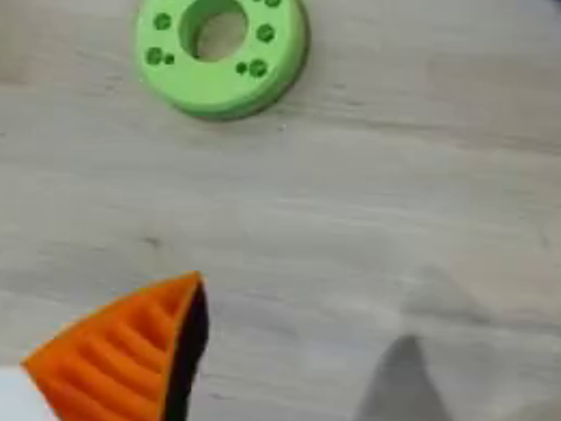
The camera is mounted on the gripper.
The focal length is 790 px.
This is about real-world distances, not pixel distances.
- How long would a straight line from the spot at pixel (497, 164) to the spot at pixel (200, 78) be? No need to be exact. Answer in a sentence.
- The Euclidean distance from the spot at pixel (497, 164) to the spot at pixel (200, 78) measures 0.16 m.
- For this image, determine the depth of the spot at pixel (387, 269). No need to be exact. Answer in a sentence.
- The range from the camera to the spot at pixel (387, 269) is 0.39 m.
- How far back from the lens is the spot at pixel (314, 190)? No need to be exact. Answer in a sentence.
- The camera is separated from the spot at pixel (314, 190) by 0.41 m.
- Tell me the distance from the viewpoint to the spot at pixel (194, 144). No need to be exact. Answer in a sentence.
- The range from the camera to the spot at pixel (194, 144) is 0.43 m.
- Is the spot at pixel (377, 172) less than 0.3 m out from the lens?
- No
